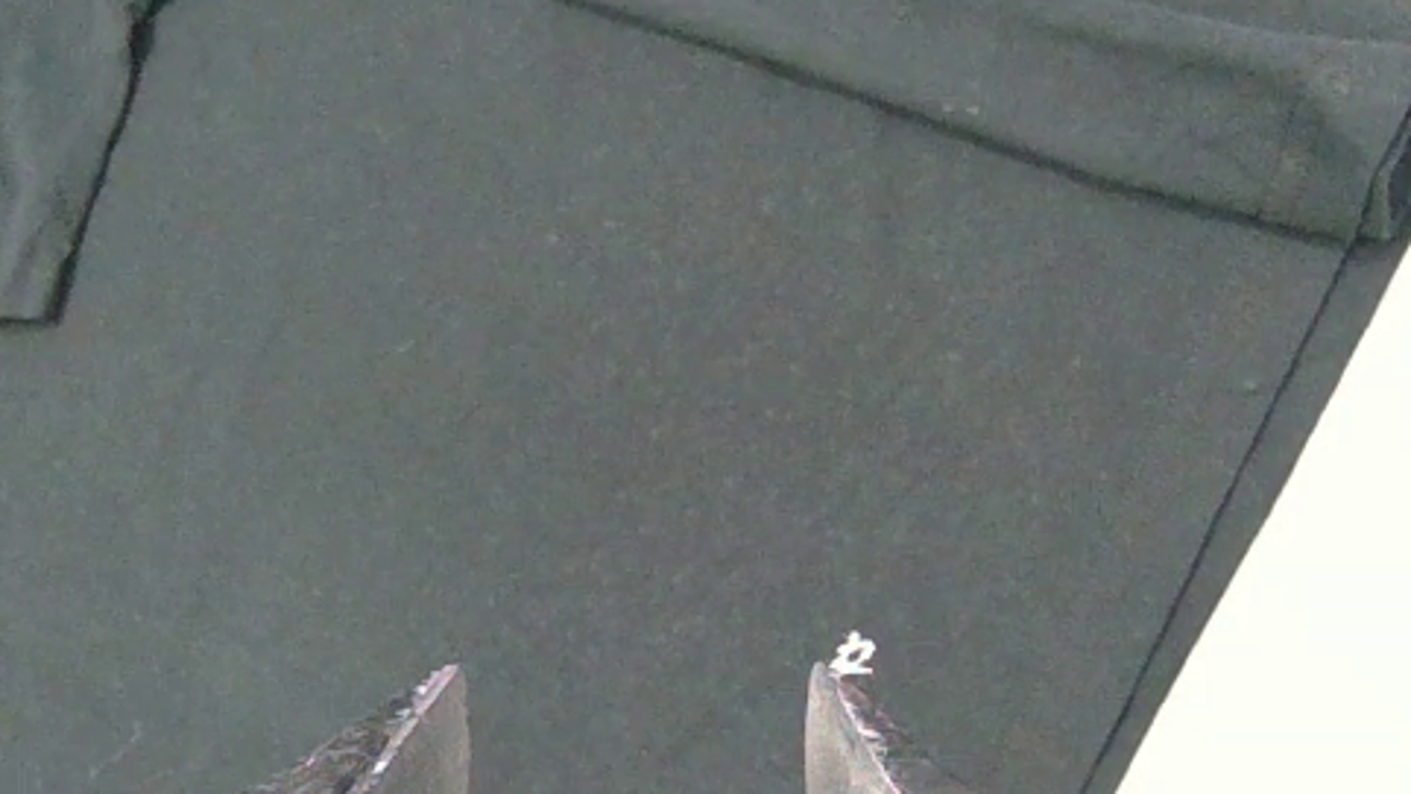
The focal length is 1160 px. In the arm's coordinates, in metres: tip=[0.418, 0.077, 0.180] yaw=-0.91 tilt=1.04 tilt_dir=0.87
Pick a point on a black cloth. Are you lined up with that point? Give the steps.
Black cloth: at (627, 285)
Going straight down, the gripper lands at: (870, 702)
Gap right in the picture ~ -0.069 m
Gap up in the picture ~ 0.121 m
Picture right, in the arm's axes = (cos(yaw), sin(yaw)) = (cos(-0.91), sin(-0.91)) = (0.614, -0.790)
Picture up, in the arm's axes = (-sin(yaw), cos(yaw)) = (0.790, 0.614)
Move = gap right * picture right + gap up * picture up = -0.069 * (0.614, -0.790) + 0.121 * (0.790, 0.614) = (0.053, 0.129) m
New position = tip + move = (0.418, 0.077) + (0.053, 0.129) = (0.471, 0.206) m
Distance to move = sqrt(0.053**2 + 0.129**2) = 0.139 m
Lined up (within 0.02 m)? 0.139 >= 0.02, so no
